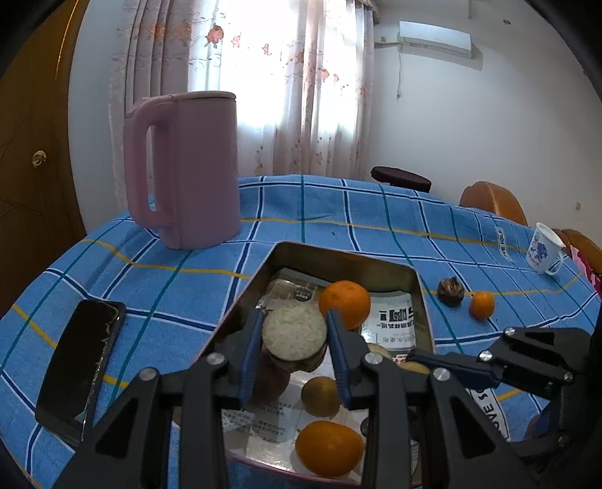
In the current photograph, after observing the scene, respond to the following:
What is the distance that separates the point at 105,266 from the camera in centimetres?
22.5

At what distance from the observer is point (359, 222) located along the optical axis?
384 millimetres

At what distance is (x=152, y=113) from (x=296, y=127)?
1.233 meters

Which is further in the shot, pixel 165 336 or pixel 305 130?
pixel 305 130

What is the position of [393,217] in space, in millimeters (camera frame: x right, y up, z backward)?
(182, 74, -390)

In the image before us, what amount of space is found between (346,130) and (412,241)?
1897 mm

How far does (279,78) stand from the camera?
1.021 m

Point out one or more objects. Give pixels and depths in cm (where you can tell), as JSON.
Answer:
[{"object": "white cup", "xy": [546, 253]}, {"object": "tall pink jug", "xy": [184, 169], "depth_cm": 24.9}, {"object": "dark shrivelled fruit", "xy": [450, 292], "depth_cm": 22.8}, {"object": "small orange", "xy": [482, 306], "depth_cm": 19.9}, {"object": "metal tray", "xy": [339, 257], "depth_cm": 23.2}, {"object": "small brownish fruit", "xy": [320, 395], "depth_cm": 12.5}]

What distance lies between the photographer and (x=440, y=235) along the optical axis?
0.377 metres

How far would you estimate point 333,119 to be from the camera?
5.436 feet

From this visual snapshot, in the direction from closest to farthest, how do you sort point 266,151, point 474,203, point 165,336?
point 165,336 < point 266,151 < point 474,203

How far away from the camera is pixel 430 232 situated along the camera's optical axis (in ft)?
1.242

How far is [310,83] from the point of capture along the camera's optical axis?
1192mm

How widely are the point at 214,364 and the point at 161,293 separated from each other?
18.3 cm

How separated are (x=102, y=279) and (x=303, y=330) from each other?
0.865ft

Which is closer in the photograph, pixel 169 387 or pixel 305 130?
pixel 169 387

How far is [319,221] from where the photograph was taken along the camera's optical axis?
37.9 cm

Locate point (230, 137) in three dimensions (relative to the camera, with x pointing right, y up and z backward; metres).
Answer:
(-0.087, 0.164, -0.276)
